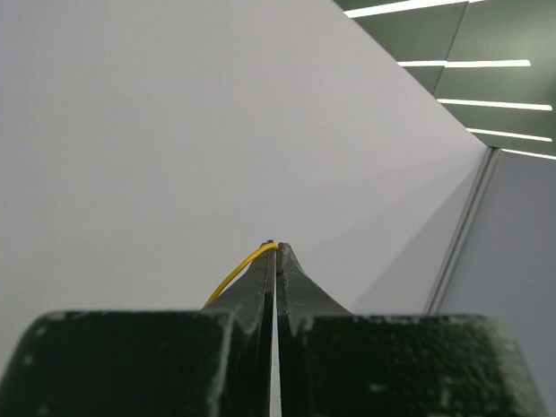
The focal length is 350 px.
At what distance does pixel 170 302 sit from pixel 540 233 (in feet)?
2.88

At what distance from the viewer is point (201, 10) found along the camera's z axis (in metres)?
0.37

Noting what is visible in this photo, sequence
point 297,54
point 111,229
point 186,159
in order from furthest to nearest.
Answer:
point 297,54, point 186,159, point 111,229

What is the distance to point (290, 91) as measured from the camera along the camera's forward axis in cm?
47.9

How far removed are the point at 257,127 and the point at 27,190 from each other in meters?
0.27

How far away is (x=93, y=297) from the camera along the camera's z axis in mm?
398

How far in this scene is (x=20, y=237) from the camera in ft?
1.10

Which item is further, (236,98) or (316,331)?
(236,98)

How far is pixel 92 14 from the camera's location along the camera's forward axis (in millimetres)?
315

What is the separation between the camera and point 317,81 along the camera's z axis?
504 millimetres

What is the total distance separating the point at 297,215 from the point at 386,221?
0.27 meters

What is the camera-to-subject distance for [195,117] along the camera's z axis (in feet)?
1.33

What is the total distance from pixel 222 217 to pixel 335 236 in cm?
25.1

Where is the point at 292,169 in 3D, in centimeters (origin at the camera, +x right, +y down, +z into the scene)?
(2.2, -5.9, 52.7)

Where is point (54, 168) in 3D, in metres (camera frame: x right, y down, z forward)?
(-0.215, -0.039, 0.335)

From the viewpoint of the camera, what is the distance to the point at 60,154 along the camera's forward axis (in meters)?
0.33

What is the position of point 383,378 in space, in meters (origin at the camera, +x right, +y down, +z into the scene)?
(0.009, 0.015, 0.031)

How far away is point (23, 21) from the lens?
0.29 m

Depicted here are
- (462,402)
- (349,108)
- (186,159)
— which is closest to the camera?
(462,402)

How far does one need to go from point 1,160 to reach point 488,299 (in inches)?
40.72

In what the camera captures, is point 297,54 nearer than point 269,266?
No

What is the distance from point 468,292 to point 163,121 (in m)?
0.91

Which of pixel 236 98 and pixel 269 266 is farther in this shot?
pixel 236 98
